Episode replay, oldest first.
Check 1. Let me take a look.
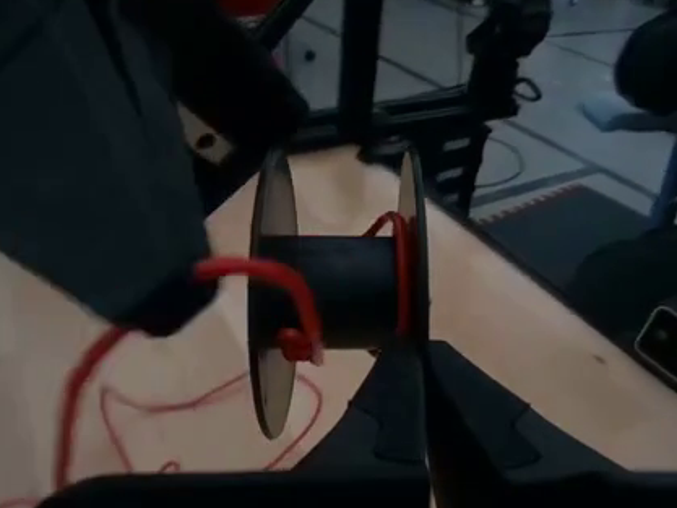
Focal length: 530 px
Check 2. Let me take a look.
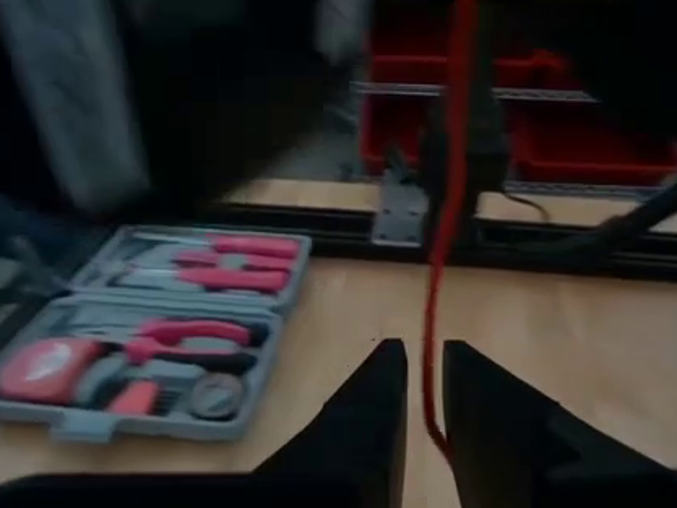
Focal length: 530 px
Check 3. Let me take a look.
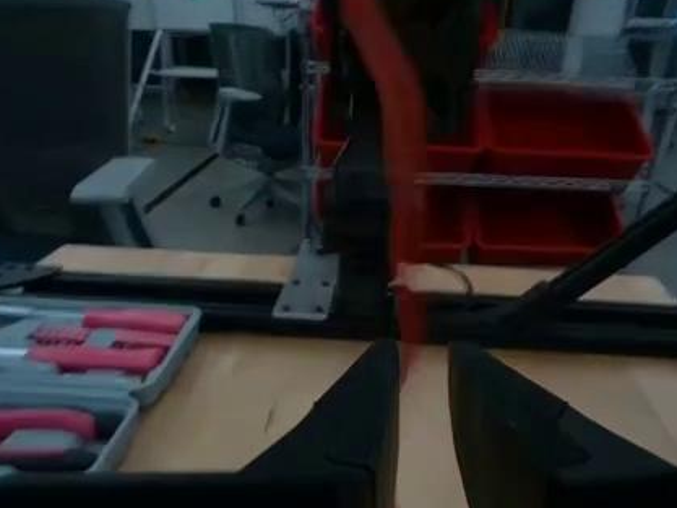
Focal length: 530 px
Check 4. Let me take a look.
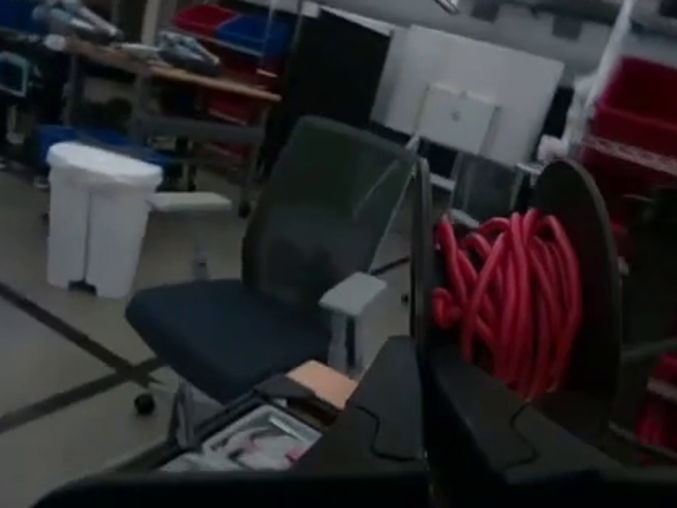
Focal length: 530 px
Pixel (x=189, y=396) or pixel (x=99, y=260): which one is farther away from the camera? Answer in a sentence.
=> Depth comparison of pixel (x=189, y=396) and pixel (x=99, y=260): the farther is pixel (x=99, y=260).
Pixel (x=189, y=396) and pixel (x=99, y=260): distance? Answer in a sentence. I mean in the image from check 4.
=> Between pixel (x=189, y=396) and pixel (x=99, y=260), the distance is 2.016 metres.
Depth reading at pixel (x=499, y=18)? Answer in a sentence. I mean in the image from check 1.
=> Pixel (x=499, y=18) appears at a camera distance of 0.675 metres.
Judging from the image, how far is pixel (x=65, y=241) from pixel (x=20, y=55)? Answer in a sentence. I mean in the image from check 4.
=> Pixel (x=65, y=241) and pixel (x=20, y=55) are 1.676 metres apart.
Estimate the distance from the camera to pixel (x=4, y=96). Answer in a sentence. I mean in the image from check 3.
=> Pixel (x=4, y=96) sits 1.310 metres from the camera.
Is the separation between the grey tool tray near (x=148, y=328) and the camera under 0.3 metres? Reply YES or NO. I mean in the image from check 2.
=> NO
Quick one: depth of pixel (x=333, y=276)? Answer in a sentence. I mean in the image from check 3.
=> From the lens, pixel (x=333, y=276) is about 0.550 metres away.
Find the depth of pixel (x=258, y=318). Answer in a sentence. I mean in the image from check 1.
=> The range from the camera to pixel (x=258, y=318) is 0.116 metres.
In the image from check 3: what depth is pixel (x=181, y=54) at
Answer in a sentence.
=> The depth at pixel (x=181, y=54) is 4.529 metres.
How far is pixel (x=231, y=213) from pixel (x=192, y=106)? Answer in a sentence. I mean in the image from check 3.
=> Measured point to point, pixel (x=231, y=213) and pixel (x=192, y=106) are 1.819 metres apart.
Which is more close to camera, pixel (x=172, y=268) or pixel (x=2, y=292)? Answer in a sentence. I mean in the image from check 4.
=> Between pixel (x=2, y=292) and pixel (x=172, y=268), the nearer to the camera turns out to be pixel (x=2, y=292).
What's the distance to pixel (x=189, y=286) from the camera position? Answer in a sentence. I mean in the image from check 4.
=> Pixel (x=189, y=286) is at a depth of 1.574 metres.
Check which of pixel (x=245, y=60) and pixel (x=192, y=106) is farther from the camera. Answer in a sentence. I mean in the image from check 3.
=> For pixel (x=245, y=60) versus pixel (x=192, y=106), the deeper object is pixel (x=192, y=106).
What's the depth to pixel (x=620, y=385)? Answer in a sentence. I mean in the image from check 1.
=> The range from the camera to pixel (x=620, y=385) is 0.354 metres.
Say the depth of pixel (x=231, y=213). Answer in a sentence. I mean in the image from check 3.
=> Pixel (x=231, y=213) has a depth from the camera of 3.141 metres.
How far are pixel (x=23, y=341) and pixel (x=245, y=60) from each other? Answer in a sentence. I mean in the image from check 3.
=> The actual distance between pixel (x=23, y=341) and pixel (x=245, y=60) is close to 2.843 metres.
